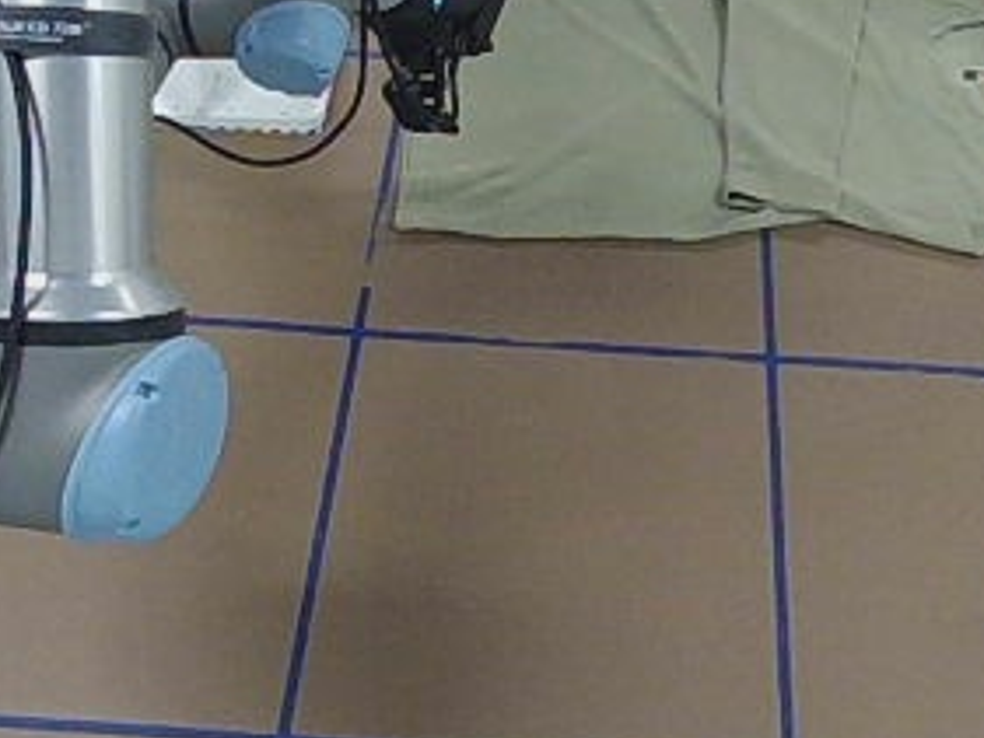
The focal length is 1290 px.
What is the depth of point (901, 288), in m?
1.289
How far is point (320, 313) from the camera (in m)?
1.268
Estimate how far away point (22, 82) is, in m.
0.654
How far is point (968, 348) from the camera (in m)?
1.247
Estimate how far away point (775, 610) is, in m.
1.087
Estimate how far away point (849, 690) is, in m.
1.045
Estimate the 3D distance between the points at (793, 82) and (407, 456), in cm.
64.0
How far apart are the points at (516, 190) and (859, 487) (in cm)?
47.0
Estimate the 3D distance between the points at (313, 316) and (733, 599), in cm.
48.8
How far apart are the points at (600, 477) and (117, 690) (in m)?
0.443
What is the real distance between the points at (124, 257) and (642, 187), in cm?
76.8
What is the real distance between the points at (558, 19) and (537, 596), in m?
0.741
